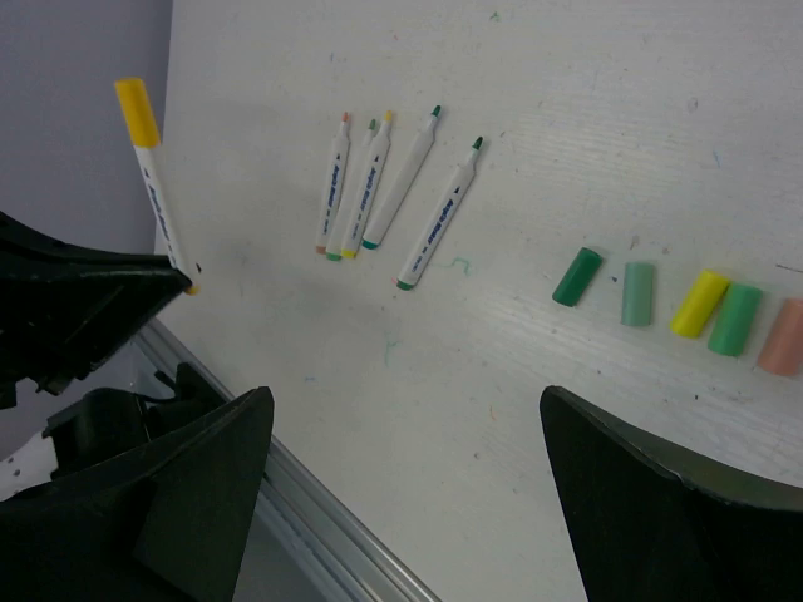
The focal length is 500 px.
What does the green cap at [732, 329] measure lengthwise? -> 0.03 m.
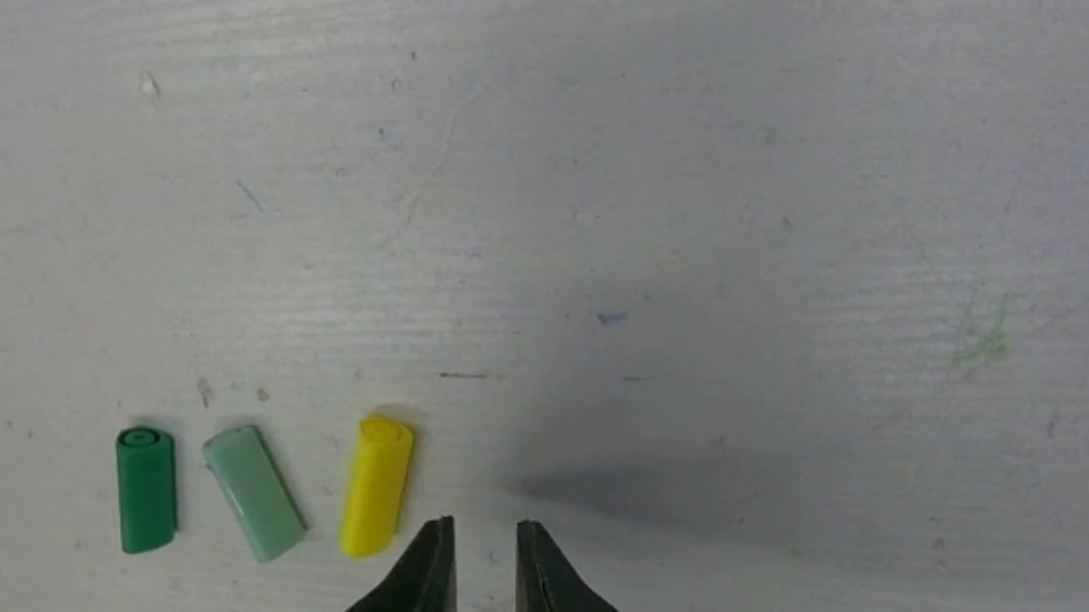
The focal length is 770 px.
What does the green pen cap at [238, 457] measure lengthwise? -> 0.03 m.
